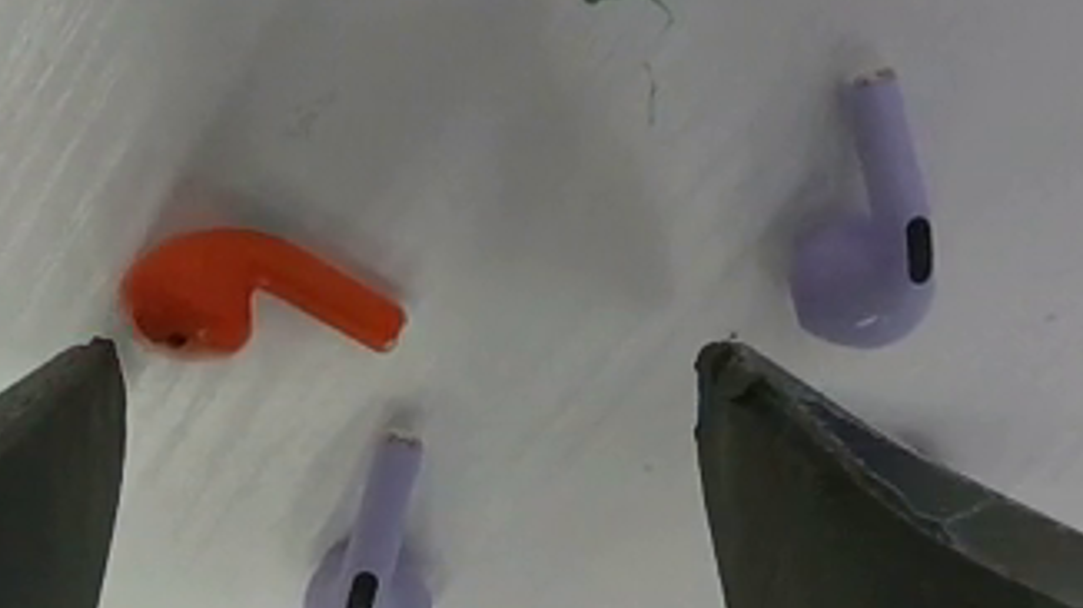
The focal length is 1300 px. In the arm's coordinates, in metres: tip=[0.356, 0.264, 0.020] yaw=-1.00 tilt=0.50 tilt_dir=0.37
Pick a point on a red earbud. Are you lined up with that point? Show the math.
Red earbud: pixel (207, 280)
Where the gripper would land: (403, 342)
Offset right in the image ≈ -0.022 m
Offset up in the image ≈ 0.010 m
Image right, in the arm's axes = (cos(yaw), sin(yaw)) = (cos(-1.00), sin(-1.00)) = (0.540, -0.841)
Image up, in the arm's axes = (-sin(yaw), cos(yaw)) = (0.841, 0.540)
Move = offset right × image right + offset up × image up = -0.022 × (0.540, -0.841) + 0.010 × (0.841, 0.540) = (-0.003, 0.024) m
Target = tip + move = (0.356, 0.264) + (-0.003, 0.024) = (0.353, 0.288) m
Length of the move = √((-0.003)² + 0.024²) = 0.024 m
Lined up (within 0.02 m)? 0.024 ≥ 0.02, so no
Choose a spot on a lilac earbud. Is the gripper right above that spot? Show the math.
Lilac earbud: pixel (367, 573)
Where the gripper would land: (403, 342)
Offset right in the image ≈ -0.005 m
Offset up in the image ≈ -0.026 m
Image right, in the arm's axes = (cos(yaw), sin(yaw)) = (cos(-1.00), sin(-1.00)) = (0.540, -0.841)
Image up, in the arm's axes = (-sin(yaw), cos(yaw)) = (0.841, 0.540)
Move = offset right × image right + offset up × image up = -0.005 × (0.540, -0.841) + (-0.026) × (0.841, 0.540) = (-0.025, -0.010) m
Target = tip + move = (0.356, 0.264) + (-0.025, -0.010) = (0.331, 0.254) m
Length of the move = √((-0.025)² + (-0.010)²) = 0.027 m
Lined up (within 0.02 m)? 0.027 ≥ 0.02, so no
